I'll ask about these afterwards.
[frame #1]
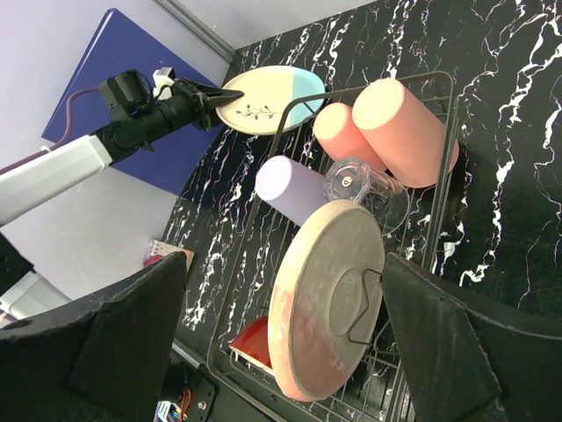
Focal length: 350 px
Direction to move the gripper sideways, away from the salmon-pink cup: left.
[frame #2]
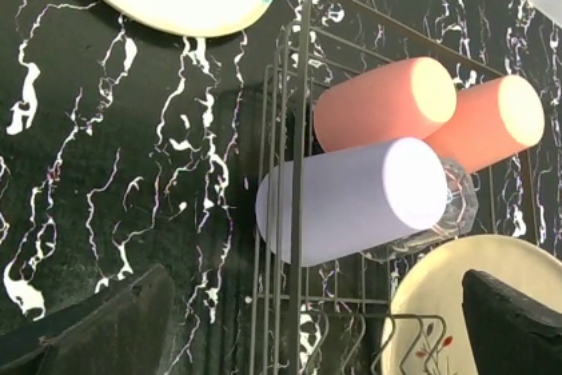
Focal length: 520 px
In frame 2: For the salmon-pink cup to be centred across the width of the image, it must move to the left.
